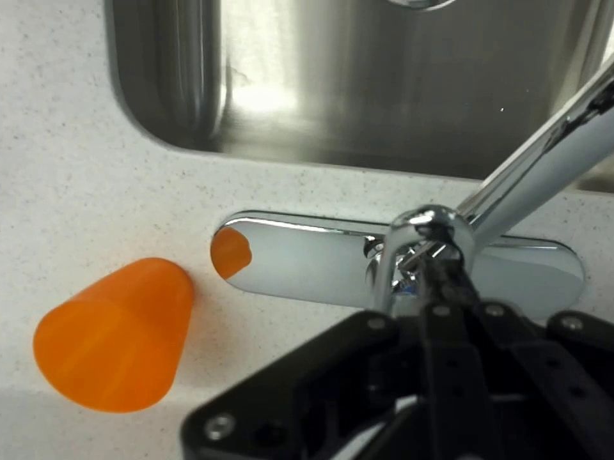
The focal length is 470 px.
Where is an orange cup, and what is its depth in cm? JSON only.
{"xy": [109, 337], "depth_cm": 31.5}
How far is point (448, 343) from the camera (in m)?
0.10
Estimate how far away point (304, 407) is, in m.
0.10
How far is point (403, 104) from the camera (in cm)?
37.5
